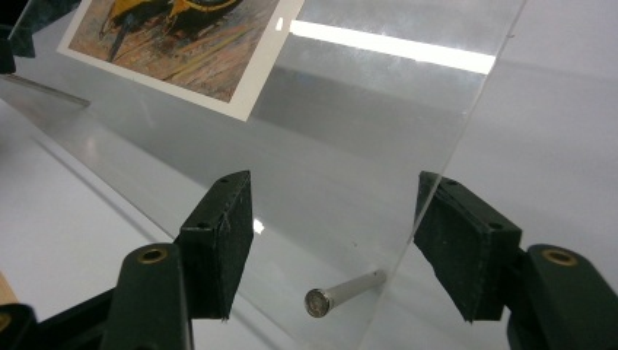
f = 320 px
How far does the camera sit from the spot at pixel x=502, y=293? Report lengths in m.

0.072 m.

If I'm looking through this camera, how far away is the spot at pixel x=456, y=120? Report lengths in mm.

188 mm.

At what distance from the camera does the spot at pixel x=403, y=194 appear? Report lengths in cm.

17.1 cm.

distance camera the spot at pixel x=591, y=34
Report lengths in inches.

8.0 in.

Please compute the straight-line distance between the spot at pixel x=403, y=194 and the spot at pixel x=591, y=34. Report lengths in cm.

17.0 cm.

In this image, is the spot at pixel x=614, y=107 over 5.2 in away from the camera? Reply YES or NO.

YES.

